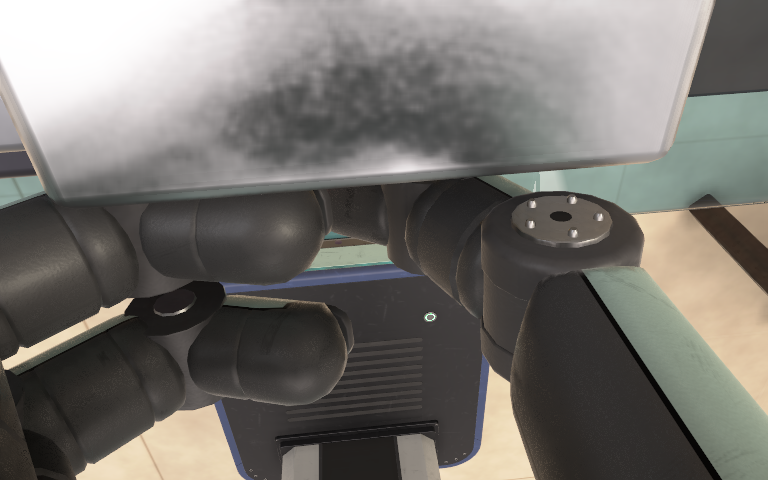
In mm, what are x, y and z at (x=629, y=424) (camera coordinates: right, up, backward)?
(27, -20, -63)

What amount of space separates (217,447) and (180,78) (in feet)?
5.14

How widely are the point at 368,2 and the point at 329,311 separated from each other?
0.218 feet

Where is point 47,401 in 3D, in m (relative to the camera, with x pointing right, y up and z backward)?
(-0.060, -0.029, -0.100)

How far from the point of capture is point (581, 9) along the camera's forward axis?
76mm

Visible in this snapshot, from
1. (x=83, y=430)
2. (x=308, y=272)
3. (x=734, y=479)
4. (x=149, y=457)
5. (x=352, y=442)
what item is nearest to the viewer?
(x=734, y=479)

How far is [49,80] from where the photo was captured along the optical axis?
0.07 m

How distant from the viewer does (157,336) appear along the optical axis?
112 millimetres

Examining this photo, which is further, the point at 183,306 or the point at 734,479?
the point at 183,306

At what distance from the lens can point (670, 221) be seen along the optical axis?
1.17m

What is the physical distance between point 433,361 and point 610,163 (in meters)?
0.90

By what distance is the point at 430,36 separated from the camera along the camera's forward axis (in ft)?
0.25

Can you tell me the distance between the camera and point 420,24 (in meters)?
0.07

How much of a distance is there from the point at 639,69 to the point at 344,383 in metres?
0.94

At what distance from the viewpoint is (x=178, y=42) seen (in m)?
0.07

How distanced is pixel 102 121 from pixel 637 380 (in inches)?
3.04

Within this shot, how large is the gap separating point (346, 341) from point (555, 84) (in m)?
0.07

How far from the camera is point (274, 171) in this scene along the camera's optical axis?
0.09m

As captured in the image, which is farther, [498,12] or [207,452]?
[207,452]

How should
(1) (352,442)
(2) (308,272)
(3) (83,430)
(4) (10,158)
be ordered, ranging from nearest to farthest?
(3) (83,430) < (4) (10,158) < (2) (308,272) < (1) (352,442)

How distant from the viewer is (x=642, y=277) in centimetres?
8.6

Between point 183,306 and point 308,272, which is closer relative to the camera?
point 183,306

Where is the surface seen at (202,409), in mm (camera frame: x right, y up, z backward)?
(-442, -413, -1384)
